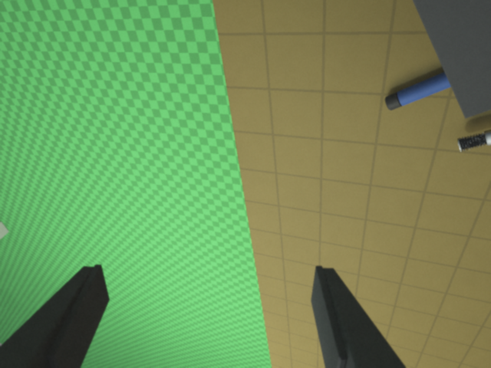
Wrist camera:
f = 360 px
What do the fingertips have to move, sideways, up/down and forward/back, to reach the spot at (443, 58)?
A) right 4.5 inches, down 2.0 inches, forward 4.2 inches
B) right 4.5 inches, up 2.0 inches, forward 4.2 inches
C) left 4.5 inches, up 2.0 inches, forward 4.2 inches
D) left 4.5 inches, down 2.0 inches, forward 4.2 inches

B)

gripper has to go right for the marker?
A) Yes
B) No

A)

How far should you strafe to line up with the spot at (267, 211)?
A) right 1.5 inches
B) left 1.5 inches

A)

